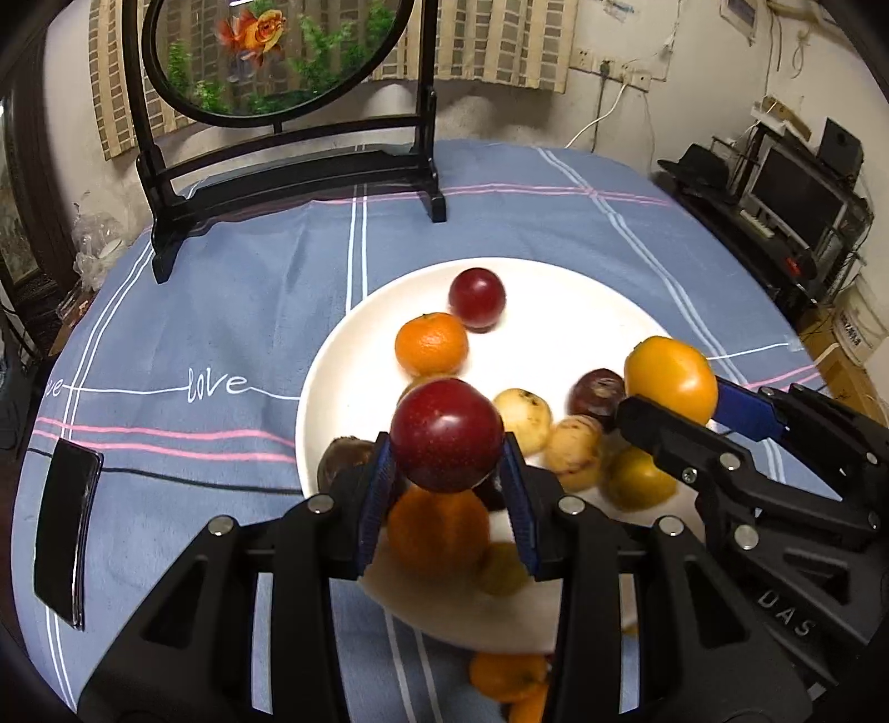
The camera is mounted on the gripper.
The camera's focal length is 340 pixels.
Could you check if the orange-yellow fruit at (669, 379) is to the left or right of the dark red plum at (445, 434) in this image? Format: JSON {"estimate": "right"}
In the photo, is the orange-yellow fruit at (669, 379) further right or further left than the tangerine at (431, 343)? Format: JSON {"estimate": "right"}
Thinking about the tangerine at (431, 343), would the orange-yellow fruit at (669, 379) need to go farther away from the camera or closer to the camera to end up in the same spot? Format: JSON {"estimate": "farther"}
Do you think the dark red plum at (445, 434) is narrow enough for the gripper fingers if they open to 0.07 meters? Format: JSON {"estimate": true}
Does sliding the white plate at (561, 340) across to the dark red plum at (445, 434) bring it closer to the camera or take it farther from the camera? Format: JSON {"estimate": "closer"}
